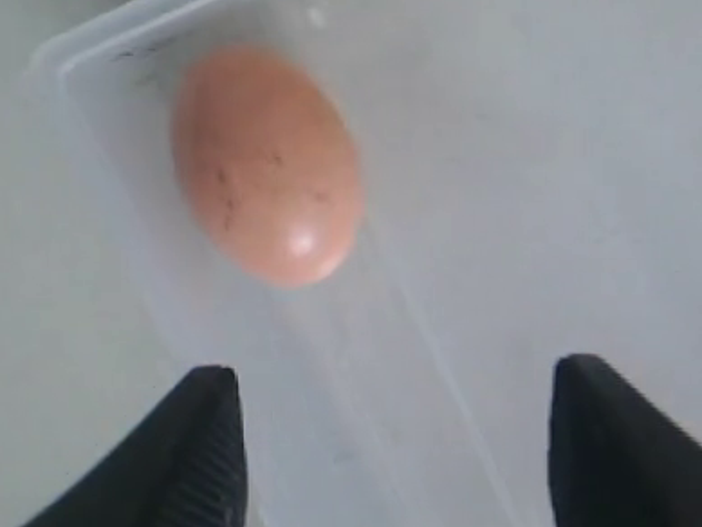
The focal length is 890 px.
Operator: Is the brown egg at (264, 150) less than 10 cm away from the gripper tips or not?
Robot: yes
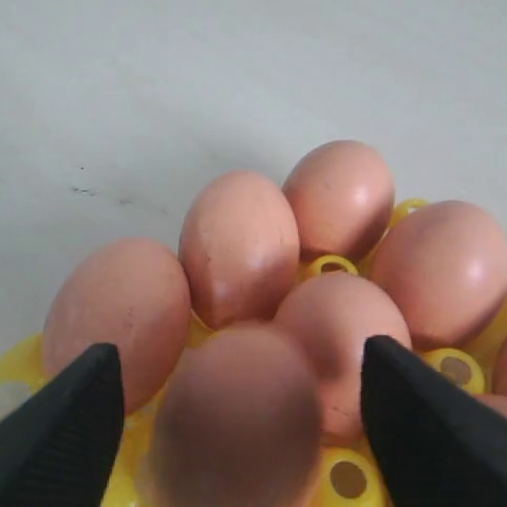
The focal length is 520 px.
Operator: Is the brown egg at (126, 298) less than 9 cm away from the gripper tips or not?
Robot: yes
